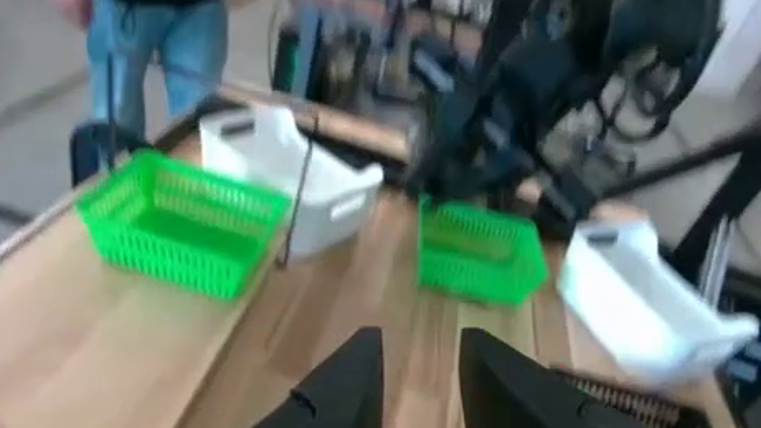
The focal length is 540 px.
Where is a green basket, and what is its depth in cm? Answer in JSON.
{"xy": [182, 223], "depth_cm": 54.7}
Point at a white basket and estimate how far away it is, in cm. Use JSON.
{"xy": [666, 336], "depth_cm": 54.7}
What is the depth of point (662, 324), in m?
0.55
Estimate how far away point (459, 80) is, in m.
0.42
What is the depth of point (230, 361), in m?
0.47
